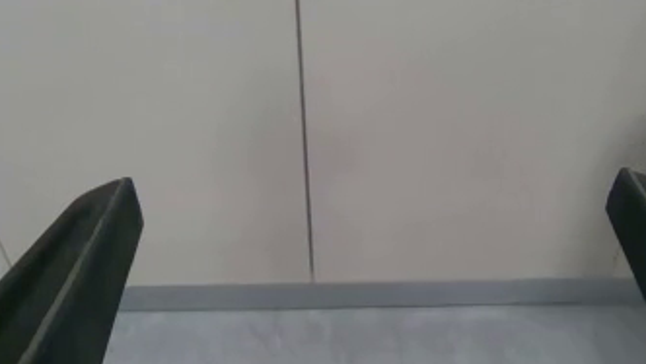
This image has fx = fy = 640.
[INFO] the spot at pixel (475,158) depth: 0.78 m
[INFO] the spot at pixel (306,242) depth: 0.87 m
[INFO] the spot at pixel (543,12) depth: 0.66 m
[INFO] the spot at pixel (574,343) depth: 0.96 m
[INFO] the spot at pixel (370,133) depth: 0.76 m
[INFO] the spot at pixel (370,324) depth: 1.00 m
